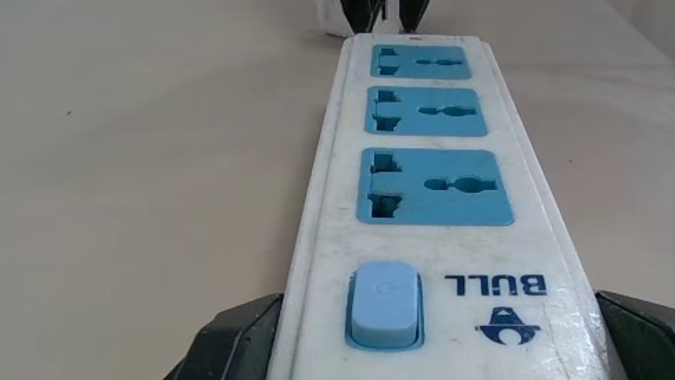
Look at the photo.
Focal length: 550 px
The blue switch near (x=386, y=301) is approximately 1.1 cm in width.
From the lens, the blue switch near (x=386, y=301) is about 9.0 cm away.
